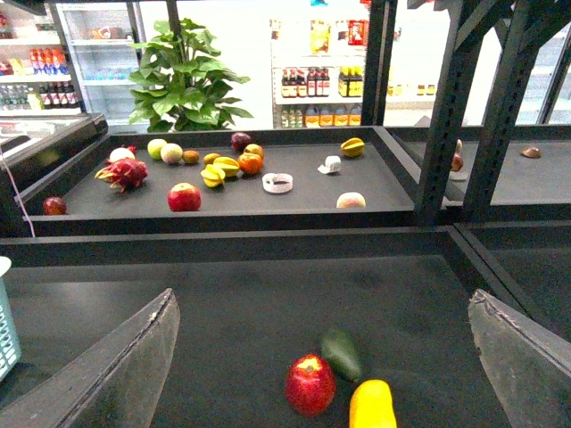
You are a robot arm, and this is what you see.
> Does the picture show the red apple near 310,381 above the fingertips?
No.
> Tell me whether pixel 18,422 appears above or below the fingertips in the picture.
Below.
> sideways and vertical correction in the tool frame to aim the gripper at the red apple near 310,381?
2.5 cm right / 37.9 cm down.
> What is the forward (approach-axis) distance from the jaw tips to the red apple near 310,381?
24.1 cm.
